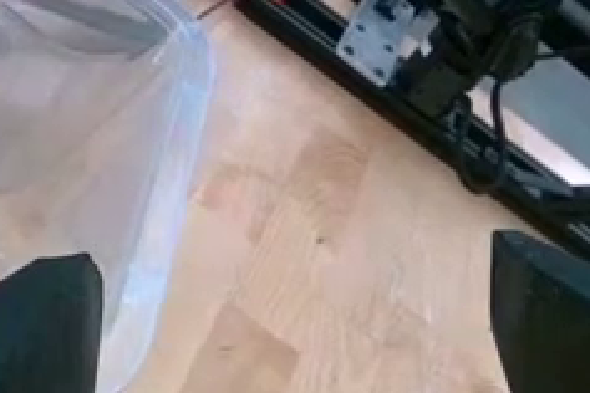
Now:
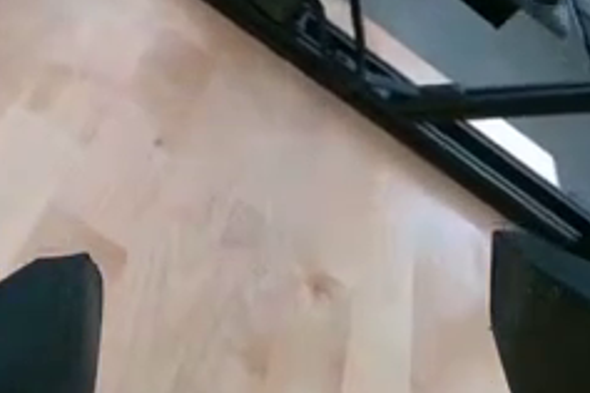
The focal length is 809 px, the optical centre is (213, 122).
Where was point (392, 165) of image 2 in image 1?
hidden
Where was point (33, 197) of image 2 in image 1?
[210, 295]
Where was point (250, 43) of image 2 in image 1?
[400, 138]
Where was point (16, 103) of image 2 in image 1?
[190, 201]
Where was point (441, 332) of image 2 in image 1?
out of view
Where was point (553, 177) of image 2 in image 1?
out of view
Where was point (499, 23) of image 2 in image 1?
out of view
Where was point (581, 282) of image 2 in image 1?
on the gripper
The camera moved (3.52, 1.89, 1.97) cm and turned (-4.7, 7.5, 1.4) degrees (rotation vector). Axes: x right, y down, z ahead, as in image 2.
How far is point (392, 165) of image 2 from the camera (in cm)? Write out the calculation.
Match in image 1: hidden, so can't triangulate
Depth ~ 63.8 cm
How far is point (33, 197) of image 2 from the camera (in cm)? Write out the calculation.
Match in image 1: (210, 295)
Lens distortion: small
Without the rotation = (210, 295) rotated by (4.7, -7.5, -1.4) degrees = (108, 229)
Parallax in x = 108 - 33 = 75 px
Pixels from centre = 108 - 213 = -105 px
Depth = (focal length * move right - pixels from centre * move ahead) / parallax = (809 * 3.52 - (-105) * 1.97) / 75 = (2847.68 - (-206.85)) / 75 = 3054.53 / 75 = 40.7 cm
